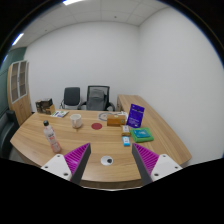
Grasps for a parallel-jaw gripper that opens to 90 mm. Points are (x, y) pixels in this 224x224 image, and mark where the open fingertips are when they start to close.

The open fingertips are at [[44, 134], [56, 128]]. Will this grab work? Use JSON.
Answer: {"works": false, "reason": "misses"}

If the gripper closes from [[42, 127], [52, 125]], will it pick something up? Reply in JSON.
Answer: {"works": true}

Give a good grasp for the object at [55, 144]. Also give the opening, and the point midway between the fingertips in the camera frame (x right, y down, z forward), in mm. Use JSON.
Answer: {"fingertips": [[42, 129], [53, 124]], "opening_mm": 74, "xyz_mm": [-330, 79, 350]}

